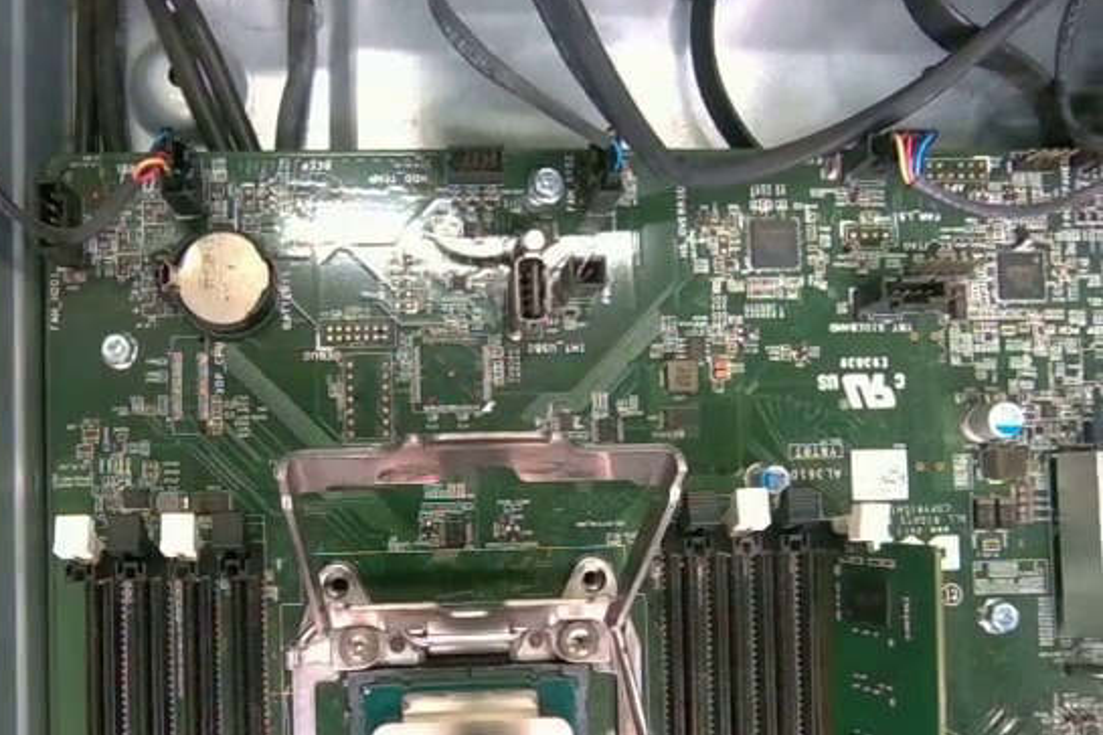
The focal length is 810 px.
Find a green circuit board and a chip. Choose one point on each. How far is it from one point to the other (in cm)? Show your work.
Green circuit board: at (741, 335), depth ≈ 18.0 cm
Chip: at (772, 237), depth ≈ 18.1 cm
Offset in the image plane ≈ 2.3 cm
Depth offset = 18.1 − 18.0 = 0.1 cm
Distance = √(offset in the image plane² + depth offset²) = √(2.3² + 0.1²) = 2.3 cm
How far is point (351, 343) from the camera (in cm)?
17.6
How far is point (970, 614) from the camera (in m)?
0.180
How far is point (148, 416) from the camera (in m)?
0.174
